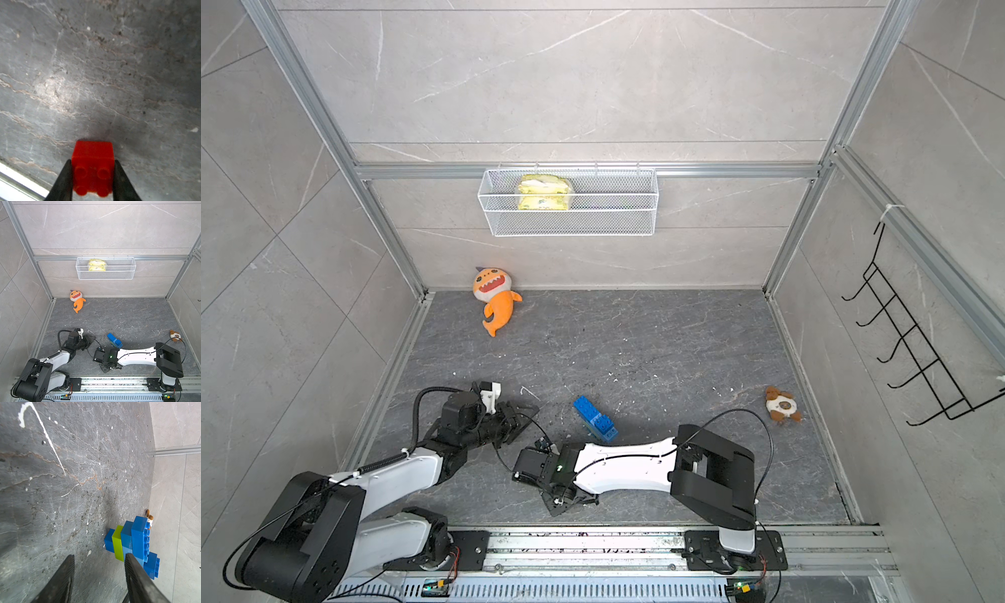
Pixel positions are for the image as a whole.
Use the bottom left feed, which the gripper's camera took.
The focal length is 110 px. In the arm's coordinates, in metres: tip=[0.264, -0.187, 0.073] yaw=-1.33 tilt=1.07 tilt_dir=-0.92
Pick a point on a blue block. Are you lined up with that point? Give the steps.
Blue block: pixel (134, 539)
Spot straight below the gripper: (53, 543)
Error right in the image ≈ 0.104 m
Error up in the image ≈ -0.022 m, after correcting for the viewing angle (in raw pixels, the point is above the landing spot)
Image right, in the arm's axes = (cos(yaw), sin(yaw)) = (cos(-1.33), sin(-1.33)) = (0.238, -0.971)
Image up, in the arm's axes = (-sin(yaw), cos(yaw)) = (0.971, 0.238)
Move = error right * image right + error up * image up = 0.104 * (0.238, -0.971) + (-0.022) * (0.971, 0.238) = (0.003, -0.106) m
Target = tip + move = (0.264, -0.187) + (0.003, -0.106) = (0.267, -0.293) m
Length of the move = sqrt(0.003^2 + (-0.106)^2) = 0.106 m
Lined up (within 0.02 m)? 0.106 >= 0.02, so no
